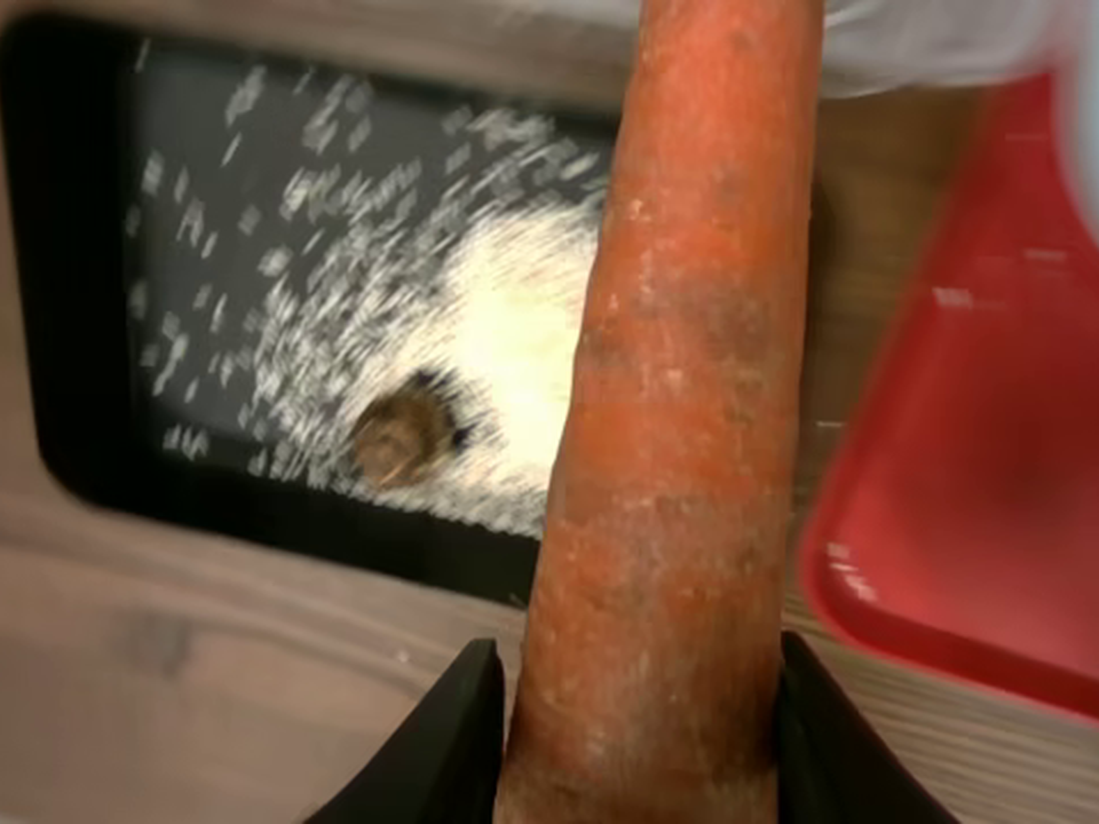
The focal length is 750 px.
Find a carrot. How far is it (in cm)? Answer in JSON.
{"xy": [651, 653], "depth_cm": 7.8}
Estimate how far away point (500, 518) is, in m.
0.323
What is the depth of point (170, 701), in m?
0.386
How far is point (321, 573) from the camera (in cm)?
34.8
